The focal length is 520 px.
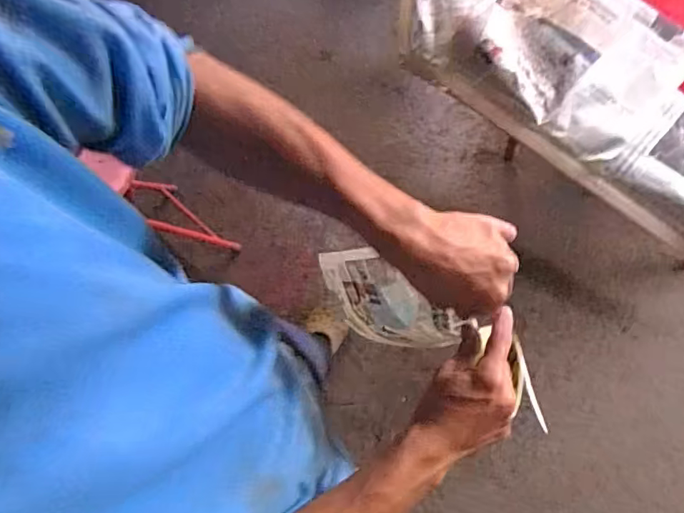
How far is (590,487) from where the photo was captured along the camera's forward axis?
1210mm

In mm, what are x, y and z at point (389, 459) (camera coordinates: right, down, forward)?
(35, 153, 380)

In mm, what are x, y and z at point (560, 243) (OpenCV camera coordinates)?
(697, -42, 1612)

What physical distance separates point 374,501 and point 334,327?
1013mm

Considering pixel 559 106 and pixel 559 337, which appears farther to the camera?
pixel 559 337

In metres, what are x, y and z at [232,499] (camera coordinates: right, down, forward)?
(-0.064, 0.144, 0.305)

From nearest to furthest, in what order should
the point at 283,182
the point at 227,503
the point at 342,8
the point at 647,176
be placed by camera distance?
the point at 227,503
the point at 283,182
the point at 647,176
the point at 342,8

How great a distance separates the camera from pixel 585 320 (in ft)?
4.52

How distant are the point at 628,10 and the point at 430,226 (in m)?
0.69

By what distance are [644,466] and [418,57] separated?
1.15 meters

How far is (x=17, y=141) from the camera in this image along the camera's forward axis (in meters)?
0.27

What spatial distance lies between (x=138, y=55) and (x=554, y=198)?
148.9cm

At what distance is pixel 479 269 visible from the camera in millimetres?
374

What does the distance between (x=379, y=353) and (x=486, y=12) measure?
2.803ft

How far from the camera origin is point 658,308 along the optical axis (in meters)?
1.40

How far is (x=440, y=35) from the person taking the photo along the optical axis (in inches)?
34.38

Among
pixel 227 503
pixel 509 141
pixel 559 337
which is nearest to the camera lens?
pixel 227 503

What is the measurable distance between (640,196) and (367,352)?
0.84m

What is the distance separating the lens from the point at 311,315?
1.39 meters

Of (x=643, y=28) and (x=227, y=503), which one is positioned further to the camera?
(x=643, y=28)

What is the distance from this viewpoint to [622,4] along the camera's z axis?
2.686 ft

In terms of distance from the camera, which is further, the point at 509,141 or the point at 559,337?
the point at 509,141

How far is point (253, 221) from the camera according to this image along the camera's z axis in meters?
1.59
